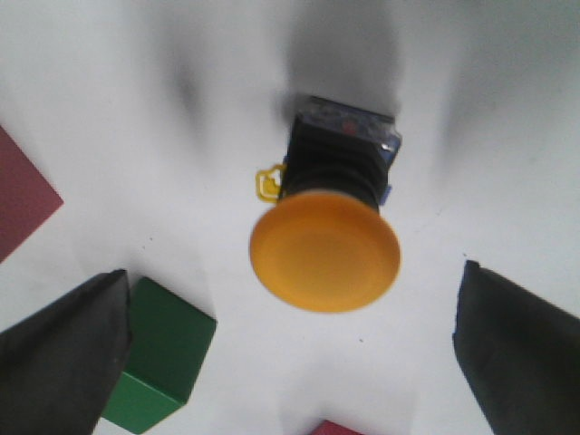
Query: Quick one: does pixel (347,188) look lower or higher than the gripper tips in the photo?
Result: Pixel (347,188) is higher in the photo.
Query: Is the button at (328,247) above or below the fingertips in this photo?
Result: In the photo, the button at (328,247) is above the fingertips.
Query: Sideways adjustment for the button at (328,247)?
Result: Probably 8 mm to the right.
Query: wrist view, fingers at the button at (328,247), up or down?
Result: It has to go up to point at the button at (328,247).
